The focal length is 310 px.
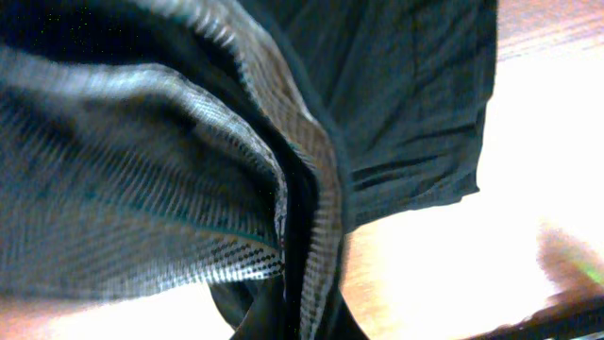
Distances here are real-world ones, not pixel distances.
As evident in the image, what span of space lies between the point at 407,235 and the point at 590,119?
0.20 meters

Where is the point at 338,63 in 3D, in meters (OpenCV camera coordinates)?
(0.028, -0.086, 0.247)

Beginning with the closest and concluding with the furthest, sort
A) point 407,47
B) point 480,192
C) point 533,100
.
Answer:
point 407,47 < point 533,100 < point 480,192

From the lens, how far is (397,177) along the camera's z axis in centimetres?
28.8

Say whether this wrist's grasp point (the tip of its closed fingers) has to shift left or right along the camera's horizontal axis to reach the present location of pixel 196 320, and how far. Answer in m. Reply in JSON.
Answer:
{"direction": "left", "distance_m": 0.118}

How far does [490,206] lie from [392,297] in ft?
0.48

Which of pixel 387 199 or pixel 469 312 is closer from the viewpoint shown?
pixel 387 199

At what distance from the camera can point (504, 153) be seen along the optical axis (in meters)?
0.29

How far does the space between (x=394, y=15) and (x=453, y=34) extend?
5.2cm

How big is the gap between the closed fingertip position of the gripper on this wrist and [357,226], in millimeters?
222

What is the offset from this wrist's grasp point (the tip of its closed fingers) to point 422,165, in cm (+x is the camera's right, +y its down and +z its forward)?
(11.1, -3.8, 19.0)

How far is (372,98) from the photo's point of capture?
0.26m

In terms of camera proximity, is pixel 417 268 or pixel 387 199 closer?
pixel 387 199

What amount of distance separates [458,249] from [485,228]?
0.118 ft

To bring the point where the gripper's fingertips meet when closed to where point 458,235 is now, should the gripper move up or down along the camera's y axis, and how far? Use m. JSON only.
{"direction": "down", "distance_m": 0.034}

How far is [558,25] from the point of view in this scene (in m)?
0.25

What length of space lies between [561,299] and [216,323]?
409 mm

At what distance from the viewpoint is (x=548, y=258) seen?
340 millimetres

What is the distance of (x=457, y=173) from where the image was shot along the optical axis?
11.40 inches

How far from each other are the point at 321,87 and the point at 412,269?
0.22 m

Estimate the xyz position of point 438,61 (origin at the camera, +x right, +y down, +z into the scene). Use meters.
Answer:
(0.112, -0.090, 0.253)

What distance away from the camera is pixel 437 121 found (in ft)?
0.89

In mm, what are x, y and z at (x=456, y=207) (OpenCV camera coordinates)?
(154, 37, 307)

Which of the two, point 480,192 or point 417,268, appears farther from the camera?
point 417,268

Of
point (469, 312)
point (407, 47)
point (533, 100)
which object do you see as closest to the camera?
point (407, 47)

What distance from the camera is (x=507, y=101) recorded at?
269 mm

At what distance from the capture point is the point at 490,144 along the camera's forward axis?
0.28m
